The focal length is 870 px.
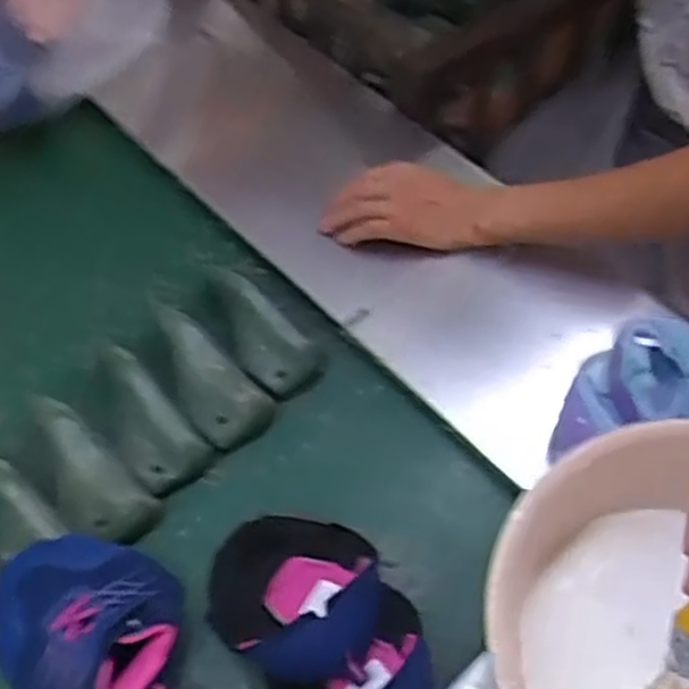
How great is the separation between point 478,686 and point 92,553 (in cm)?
32.5

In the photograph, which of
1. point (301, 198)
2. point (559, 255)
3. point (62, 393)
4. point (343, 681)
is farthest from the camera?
point (301, 198)

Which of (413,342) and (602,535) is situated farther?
(413,342)

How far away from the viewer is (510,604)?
23.09 inches

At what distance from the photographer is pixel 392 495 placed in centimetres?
78.7

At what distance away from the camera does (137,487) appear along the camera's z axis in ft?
2.56

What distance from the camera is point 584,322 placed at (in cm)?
87.9

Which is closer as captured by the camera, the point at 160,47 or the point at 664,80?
the point at 664,80

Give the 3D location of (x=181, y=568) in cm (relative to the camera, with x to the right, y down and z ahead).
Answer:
(-14.3, 19.5, 76.0)

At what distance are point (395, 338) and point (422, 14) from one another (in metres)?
0.82

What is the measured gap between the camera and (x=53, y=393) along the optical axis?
828mm

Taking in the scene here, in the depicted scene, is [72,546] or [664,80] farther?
[664,80]

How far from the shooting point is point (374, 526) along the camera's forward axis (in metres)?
0.77

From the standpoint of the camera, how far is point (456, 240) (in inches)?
35.54

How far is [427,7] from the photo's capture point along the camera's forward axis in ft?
4.88

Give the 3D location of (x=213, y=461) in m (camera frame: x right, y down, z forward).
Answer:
(-0.120, 0.108, 0.802)

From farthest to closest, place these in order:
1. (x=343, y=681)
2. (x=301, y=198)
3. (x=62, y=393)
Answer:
1. (x=301, y=198)
2. (x=62, y=393)
3. (x=343, y=681)

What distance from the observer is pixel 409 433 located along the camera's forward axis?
2.679ft

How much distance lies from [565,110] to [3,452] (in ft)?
2.45

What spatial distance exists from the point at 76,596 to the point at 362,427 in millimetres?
291

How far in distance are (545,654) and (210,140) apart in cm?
69.1

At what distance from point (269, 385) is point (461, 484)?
20.5 centimetres

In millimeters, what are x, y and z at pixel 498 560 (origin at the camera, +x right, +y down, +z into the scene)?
(108, 150, 609)
